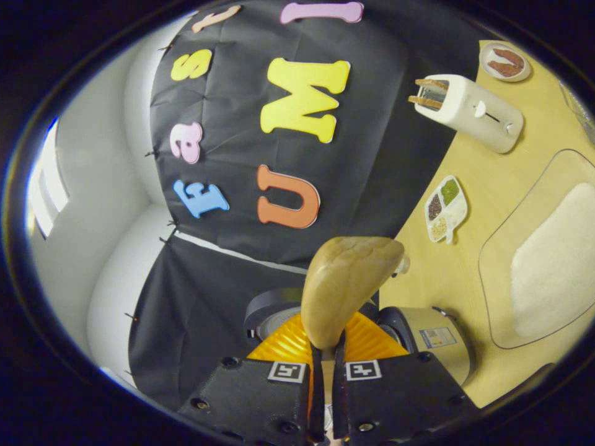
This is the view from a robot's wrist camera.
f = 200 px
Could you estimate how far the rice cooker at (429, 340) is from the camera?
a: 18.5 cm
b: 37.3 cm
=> a
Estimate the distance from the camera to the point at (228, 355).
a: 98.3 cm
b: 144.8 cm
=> a
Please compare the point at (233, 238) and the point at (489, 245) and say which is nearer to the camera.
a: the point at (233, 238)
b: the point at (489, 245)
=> b
